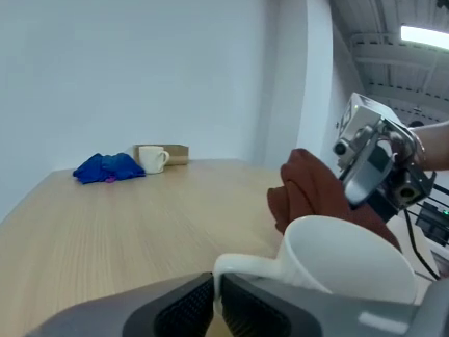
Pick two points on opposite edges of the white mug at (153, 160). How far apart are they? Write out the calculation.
Physical size ≈ 9.7 cm
Opposite edges: (139, 160), (167, 160)
Size in pixels = 167 - 139 = 28 px
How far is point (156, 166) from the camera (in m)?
0.519
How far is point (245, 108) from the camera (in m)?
0.883
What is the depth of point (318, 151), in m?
1.073
